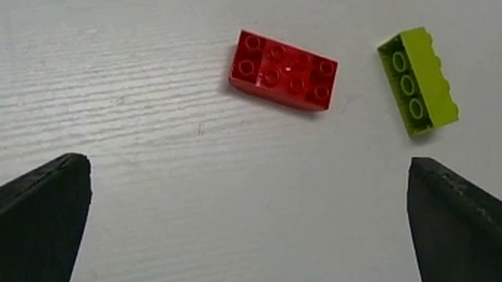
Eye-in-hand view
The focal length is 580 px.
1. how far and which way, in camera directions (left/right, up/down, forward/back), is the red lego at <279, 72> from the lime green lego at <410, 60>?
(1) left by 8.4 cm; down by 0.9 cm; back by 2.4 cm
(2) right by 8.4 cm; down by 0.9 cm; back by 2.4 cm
1
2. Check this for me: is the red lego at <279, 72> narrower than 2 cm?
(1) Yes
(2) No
2
